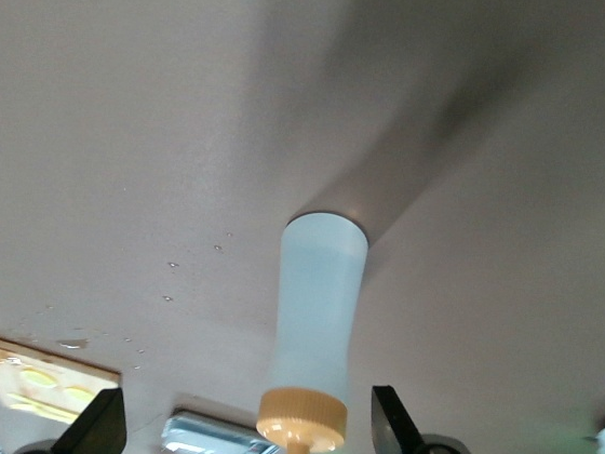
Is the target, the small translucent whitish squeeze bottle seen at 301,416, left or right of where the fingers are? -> Right
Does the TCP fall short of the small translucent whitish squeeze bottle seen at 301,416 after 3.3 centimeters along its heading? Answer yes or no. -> Yes
